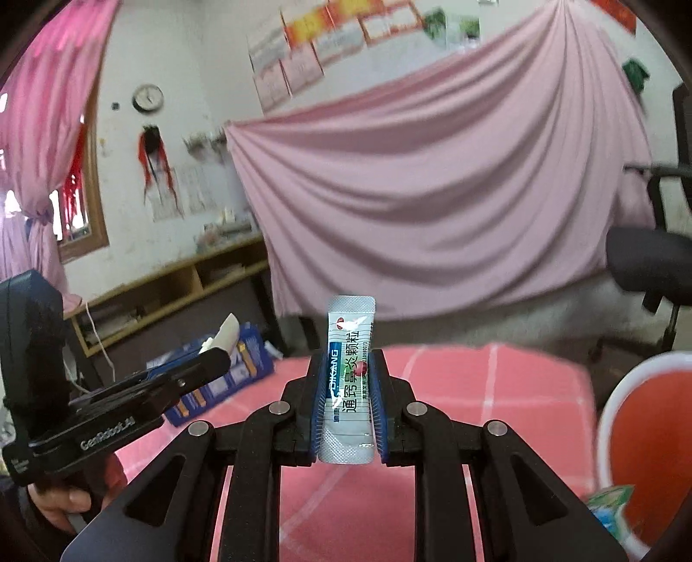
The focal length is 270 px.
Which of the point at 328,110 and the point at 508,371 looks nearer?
the point at 508,371

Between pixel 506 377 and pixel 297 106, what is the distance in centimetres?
133.0

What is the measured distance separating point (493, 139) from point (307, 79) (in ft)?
2.896

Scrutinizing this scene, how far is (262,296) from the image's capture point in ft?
5.121

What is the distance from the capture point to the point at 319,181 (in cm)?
106.0

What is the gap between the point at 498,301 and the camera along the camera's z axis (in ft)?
2.942

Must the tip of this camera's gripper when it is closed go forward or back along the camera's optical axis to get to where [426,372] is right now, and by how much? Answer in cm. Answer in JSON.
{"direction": "forward", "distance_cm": 17.3}

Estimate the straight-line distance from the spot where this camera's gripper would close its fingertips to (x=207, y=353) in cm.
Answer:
8.8

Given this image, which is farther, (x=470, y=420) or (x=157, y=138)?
(x=157, y=138)

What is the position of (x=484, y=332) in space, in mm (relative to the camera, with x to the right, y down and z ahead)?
(614, 190, 1038)

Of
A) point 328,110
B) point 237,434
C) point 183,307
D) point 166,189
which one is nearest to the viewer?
point 237,434

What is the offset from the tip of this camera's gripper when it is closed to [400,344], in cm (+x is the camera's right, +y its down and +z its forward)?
(27.5, 23.5, 113.1)

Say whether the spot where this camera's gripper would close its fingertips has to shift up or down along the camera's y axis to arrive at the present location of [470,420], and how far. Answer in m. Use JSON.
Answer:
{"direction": "down", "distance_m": 0.088}

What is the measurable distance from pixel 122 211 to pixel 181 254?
1.310 ft

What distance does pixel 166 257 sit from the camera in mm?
1086

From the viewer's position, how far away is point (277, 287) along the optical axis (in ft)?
4.047

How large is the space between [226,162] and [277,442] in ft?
5.535

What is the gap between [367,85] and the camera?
875 millimetres

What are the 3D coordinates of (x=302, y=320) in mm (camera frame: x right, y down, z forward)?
(-228, 175, 1449)

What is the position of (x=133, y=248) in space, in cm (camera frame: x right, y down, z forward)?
(-97.0, -18.6, 93.6)

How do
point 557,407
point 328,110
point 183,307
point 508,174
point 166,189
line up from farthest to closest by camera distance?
1. point 166,189
2. point 328,110
3. point 183,307
4. point 508,174
5. point 557,407

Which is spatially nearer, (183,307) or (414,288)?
(183,307)

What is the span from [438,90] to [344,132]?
0.419m

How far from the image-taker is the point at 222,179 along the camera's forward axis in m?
1.383

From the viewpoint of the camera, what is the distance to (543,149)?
2.073 feet

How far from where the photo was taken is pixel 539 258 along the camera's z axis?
75.8 cm

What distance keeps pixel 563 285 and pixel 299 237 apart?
1134mm
